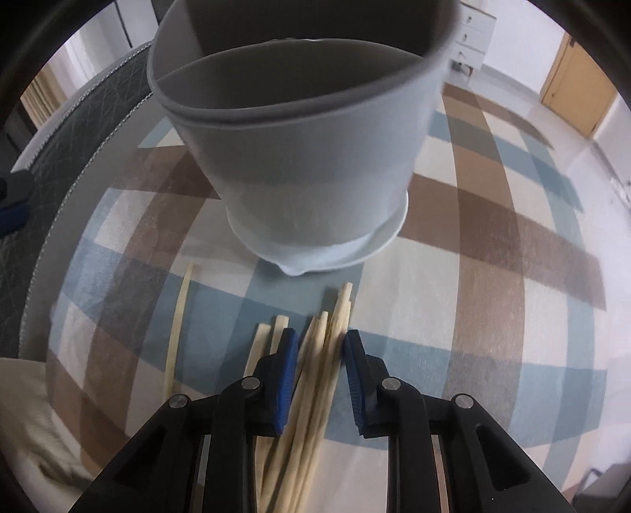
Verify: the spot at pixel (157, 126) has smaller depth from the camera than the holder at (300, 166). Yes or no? no
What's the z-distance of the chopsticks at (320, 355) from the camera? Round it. Looks like 12 centimeters.
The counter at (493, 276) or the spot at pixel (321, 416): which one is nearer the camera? That would be the spot at pixel (321, 416).
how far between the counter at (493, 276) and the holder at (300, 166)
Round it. Roughly 15 centimeters.
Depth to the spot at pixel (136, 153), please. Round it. Around 21 centimeters.
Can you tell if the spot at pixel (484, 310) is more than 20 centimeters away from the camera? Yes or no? no
